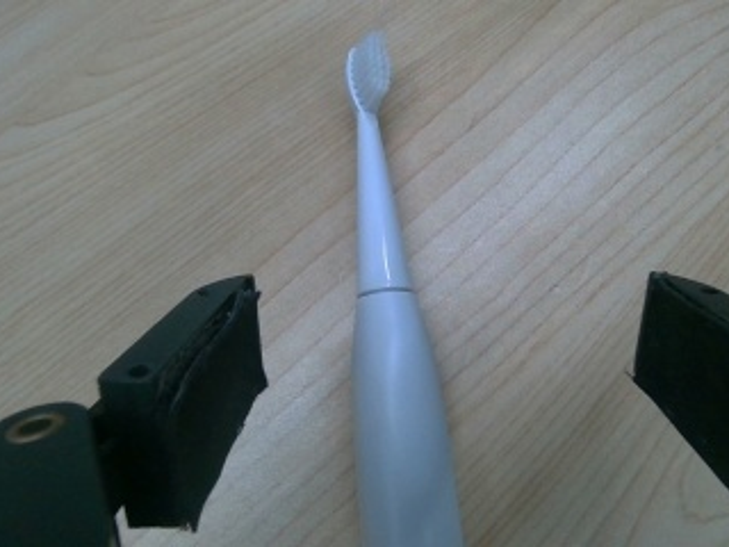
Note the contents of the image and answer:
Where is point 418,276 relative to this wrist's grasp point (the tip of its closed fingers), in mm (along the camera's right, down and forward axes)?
(-1, -6, 38)

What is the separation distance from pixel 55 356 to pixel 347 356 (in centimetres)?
9.2

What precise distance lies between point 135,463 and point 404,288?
80mm

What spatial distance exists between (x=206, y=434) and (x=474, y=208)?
10.6 centimetres

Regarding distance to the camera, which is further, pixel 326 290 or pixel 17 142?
pixel 17 142

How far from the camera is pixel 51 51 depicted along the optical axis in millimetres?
191

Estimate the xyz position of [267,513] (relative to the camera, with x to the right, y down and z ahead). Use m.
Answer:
(-0.027, 0.067, 0.139)

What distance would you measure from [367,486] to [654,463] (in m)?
0.078

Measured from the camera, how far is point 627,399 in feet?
0.435

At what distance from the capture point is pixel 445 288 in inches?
5.83

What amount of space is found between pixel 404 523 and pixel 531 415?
0.047 m

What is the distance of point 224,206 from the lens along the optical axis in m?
0.165

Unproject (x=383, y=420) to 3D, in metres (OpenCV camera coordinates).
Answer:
(0.005, 0.036, 0.121)

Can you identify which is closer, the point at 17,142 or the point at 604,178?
the point at 604,178

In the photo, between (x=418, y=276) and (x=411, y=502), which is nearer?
(x=411, y=502)

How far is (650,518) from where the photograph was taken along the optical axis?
124 mm

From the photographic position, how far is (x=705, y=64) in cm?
15.4

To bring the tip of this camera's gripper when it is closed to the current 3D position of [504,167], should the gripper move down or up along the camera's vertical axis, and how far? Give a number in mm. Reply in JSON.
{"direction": "up", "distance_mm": 41}

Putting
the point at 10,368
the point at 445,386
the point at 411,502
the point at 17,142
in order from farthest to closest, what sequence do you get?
1. the point at 17,142
2. the point at 10,368
3. the point at 445,386
4. the point at 411,502

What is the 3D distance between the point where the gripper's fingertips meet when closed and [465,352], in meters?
0.036

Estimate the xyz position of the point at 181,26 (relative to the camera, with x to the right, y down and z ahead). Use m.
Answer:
(-0.067, -0.091, 0.186)

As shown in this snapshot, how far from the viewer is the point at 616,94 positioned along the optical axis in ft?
0.510

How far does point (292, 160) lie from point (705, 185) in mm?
130

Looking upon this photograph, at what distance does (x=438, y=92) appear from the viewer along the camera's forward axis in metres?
0.165

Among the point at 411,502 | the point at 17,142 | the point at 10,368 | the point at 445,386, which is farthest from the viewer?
the point at 17,142

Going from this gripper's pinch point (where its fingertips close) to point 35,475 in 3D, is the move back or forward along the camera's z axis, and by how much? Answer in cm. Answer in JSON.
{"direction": "back", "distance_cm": 5.6}

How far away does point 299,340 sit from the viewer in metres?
0.150
